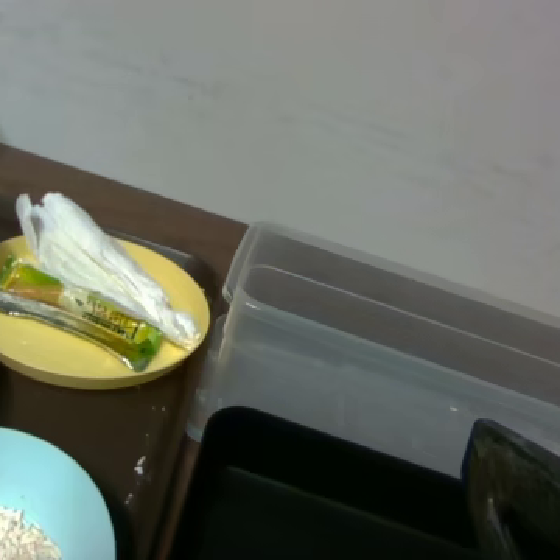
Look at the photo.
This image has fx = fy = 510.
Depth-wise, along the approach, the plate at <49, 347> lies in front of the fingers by 23 cm.
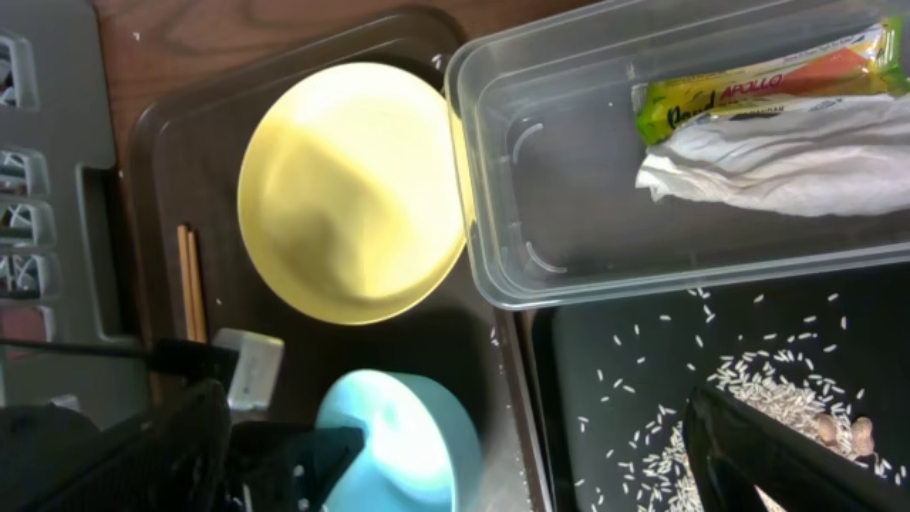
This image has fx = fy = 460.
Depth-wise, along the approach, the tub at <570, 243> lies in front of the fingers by 21 cm.
